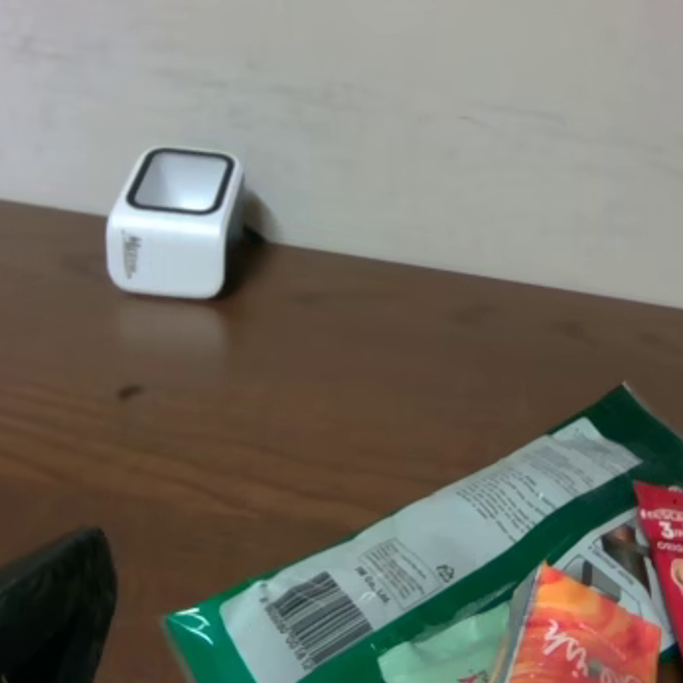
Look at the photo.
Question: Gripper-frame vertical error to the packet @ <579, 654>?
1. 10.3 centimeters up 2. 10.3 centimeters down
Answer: 2

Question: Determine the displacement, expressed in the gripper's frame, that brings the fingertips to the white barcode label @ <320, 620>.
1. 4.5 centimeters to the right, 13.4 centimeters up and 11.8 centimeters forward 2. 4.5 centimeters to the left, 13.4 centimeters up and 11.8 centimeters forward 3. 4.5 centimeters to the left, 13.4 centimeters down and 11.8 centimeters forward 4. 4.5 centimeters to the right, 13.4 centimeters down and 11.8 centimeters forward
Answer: 3

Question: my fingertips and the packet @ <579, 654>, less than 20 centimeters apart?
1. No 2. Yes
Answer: 2

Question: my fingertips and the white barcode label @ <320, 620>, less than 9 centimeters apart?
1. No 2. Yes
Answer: 1

